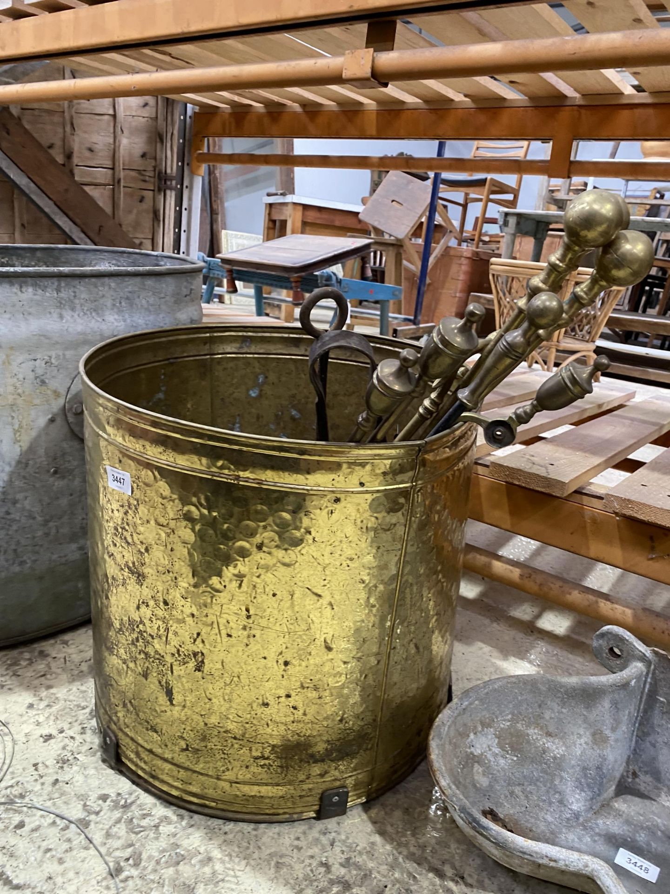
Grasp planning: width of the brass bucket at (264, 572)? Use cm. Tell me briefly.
Edge to edge, the brass bucket at (264, 572) spans 39.4 centimetres.
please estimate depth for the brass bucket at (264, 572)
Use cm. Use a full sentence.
From the viewpoint of this photo, the brass bucket at (264, 572) is 88.4 centimetres away.
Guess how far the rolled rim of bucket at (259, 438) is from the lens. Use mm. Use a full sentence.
In this image, the depth of the rolled rim of bucket at (259, 438) is roughly 834 millimetres.
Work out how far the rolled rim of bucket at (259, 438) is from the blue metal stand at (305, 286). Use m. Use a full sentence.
The direct distance between the rolled rim of bucket at (259, 438) and the blue metal stand at (305, 286) works out to 1.904 metres.
